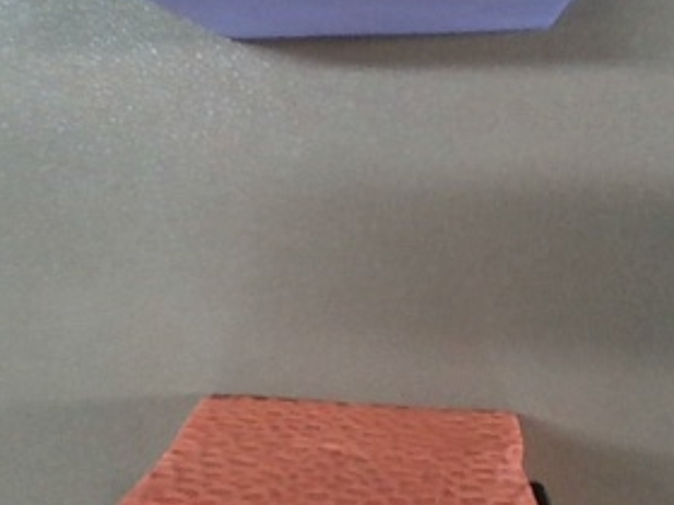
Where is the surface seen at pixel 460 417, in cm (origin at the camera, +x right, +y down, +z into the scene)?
(2.3, 3.0, 16.9)

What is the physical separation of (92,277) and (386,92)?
0.07m

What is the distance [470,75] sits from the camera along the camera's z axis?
0.549ft

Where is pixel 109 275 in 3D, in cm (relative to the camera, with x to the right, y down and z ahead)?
(-4.3, 0.4, 18.0)

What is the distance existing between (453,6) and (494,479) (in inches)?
2.80

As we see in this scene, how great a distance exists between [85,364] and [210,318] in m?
0.03

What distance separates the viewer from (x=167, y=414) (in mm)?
182

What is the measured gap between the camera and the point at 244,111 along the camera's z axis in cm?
17.3

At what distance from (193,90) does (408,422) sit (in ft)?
0.24

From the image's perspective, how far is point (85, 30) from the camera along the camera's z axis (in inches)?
6.88

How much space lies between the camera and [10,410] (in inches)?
7.29

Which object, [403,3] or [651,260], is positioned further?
[651,260]

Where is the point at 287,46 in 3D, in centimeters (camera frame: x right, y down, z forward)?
(-0.9, -3.8, 17.1)

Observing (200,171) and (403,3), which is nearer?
(403,3)

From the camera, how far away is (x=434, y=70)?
6.61 inches

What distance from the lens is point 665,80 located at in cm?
16.3

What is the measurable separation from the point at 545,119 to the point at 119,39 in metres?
0.08

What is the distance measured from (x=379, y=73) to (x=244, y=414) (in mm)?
66

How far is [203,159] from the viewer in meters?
0.17

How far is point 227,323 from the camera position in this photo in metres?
0.18

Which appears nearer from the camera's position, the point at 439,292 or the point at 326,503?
the point at 326,503
